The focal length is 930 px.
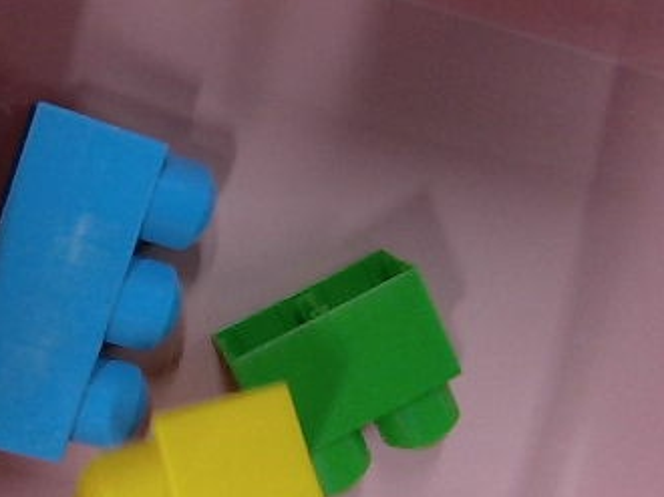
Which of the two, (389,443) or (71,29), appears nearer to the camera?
(71,29)

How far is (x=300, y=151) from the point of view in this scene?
0.30 metres

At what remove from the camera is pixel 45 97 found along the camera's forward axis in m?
0.27

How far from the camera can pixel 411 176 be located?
31.5 centimetres

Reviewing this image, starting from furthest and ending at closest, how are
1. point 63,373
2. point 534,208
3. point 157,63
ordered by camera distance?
1. point 534,208
2. point 157,63
3. point 63,373

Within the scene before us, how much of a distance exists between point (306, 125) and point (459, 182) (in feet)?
0.19

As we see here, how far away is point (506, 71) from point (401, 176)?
0.05 m

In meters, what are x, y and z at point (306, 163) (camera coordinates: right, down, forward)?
(-0.008, -0.027, 0.303)

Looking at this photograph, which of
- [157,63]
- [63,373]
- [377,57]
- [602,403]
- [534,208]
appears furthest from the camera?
[602,403]

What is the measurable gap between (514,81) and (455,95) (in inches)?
0.85

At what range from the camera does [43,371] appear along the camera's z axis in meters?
0.25

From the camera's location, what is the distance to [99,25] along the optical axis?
274 millimetres

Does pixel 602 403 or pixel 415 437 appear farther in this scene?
pixel 602 403

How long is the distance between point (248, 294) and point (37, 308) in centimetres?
7.6

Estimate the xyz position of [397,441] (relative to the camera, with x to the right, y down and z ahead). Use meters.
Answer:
(0.020, 0.061, 0.302)

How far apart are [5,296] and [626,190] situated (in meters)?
0.22

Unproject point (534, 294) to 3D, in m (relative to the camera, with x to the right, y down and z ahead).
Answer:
(0.070, 0.016, 0.337)

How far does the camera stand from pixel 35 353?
0.25 meters

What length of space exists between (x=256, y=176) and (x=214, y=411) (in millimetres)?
87

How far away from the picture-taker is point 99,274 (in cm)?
25.4

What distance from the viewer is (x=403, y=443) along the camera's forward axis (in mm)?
302

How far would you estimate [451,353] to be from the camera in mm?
291

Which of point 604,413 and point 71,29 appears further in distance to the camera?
point 604,413
